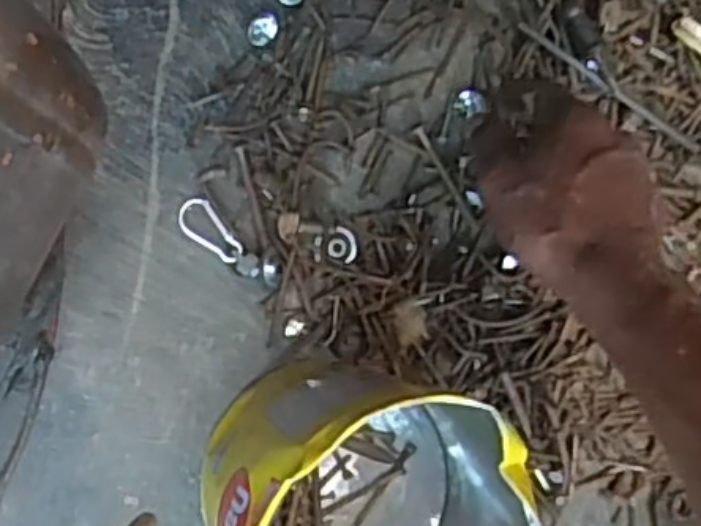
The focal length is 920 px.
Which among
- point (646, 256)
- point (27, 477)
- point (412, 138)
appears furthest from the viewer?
point (412, 138)

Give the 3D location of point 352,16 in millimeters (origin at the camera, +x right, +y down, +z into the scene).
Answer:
(0, -145, 546)

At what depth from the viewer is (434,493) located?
567 mm

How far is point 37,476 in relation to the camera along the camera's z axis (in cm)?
50.0

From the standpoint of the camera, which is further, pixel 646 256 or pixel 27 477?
pixel 27 477

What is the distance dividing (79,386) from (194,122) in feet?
0.543

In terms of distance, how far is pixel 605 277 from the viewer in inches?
15.87

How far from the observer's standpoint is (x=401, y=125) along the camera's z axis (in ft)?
1.838

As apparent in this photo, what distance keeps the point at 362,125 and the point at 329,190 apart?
0.140 ft

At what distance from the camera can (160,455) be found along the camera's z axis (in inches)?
20.59

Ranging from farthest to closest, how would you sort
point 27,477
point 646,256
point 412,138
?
point 412,138 → point 27,477 → point 646,256

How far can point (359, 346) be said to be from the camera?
546mm

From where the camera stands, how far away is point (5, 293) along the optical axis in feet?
0.937

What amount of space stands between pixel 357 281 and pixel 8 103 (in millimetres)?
315

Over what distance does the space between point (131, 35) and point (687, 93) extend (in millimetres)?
338

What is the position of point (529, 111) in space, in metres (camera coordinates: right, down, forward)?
(0.088, -0.076, 0.478)

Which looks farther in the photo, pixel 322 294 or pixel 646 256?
pixel 322 294

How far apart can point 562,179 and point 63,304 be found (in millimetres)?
274

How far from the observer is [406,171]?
1.836 ft

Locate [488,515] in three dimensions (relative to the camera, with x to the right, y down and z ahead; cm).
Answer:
(7.3, 13.8, 51.5)

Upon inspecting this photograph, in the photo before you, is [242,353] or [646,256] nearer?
[646,256]

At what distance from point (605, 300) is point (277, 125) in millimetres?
222

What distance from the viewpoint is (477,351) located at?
0.560 meters
